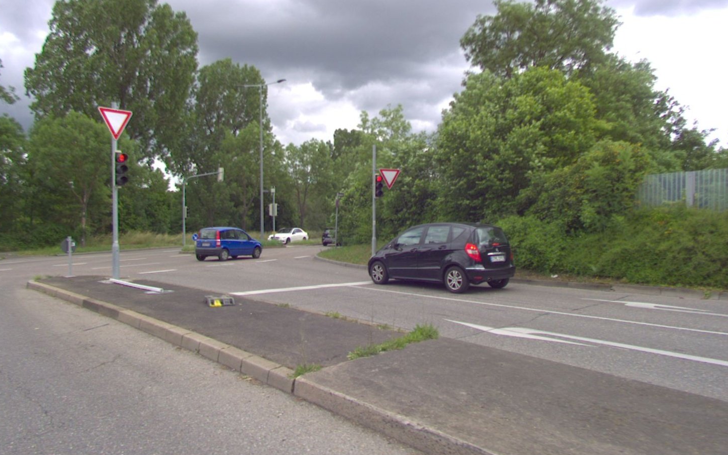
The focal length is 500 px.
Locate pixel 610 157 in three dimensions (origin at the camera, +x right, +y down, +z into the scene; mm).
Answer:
(6210, -1715, 12966)

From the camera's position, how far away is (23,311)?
8330mm

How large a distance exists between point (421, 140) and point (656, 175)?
10520mm

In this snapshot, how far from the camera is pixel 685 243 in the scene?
35.7 ft

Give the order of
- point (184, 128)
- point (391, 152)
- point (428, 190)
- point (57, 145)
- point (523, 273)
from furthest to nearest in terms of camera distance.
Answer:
point (184, 128)
point (57, 145)
point (391, 152)
point (428, 190)
point (523, 273)

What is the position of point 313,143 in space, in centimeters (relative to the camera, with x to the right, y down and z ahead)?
(-634, -1014, 6180)

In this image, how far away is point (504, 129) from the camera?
1692 cm

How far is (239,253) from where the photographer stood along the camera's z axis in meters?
23.4

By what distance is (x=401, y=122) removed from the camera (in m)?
23.8

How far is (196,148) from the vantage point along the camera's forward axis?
2543 inches

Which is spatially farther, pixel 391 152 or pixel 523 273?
pixel 391 152

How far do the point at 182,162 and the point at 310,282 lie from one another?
5686cm

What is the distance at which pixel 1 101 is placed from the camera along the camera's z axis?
142ft

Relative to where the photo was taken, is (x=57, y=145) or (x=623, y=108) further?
(x=57, y=145)

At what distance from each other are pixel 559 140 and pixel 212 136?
54146 millimetres

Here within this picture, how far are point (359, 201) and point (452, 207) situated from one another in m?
6.35

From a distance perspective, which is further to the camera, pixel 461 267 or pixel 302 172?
pixel 302 172

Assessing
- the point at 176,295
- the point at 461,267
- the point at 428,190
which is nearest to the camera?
the point at 176,295

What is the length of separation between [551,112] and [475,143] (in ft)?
9.95

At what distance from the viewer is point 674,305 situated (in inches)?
352

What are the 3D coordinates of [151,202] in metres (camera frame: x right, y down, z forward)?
(-24.29, -2.74, 56.38)

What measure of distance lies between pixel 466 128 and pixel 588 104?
147 inches

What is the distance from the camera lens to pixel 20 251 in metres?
31.9
